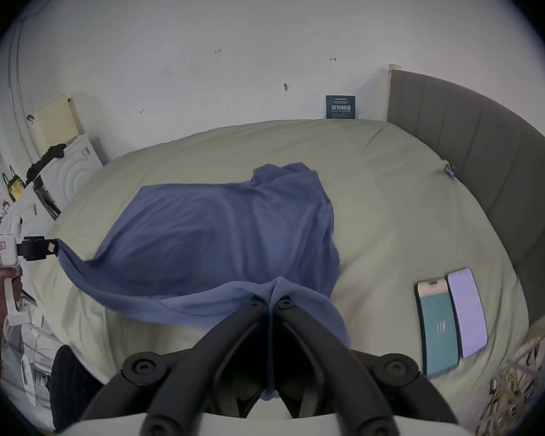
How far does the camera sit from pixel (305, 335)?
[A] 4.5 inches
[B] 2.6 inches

B

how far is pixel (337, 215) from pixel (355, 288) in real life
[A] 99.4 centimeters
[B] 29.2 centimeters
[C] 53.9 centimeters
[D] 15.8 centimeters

D

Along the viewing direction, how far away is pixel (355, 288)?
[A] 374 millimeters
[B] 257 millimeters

B

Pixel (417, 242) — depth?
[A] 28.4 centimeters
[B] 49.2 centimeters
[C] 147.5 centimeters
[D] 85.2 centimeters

A

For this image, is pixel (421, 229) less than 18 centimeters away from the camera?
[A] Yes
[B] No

B

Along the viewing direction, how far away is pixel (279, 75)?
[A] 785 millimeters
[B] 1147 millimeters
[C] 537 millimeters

A

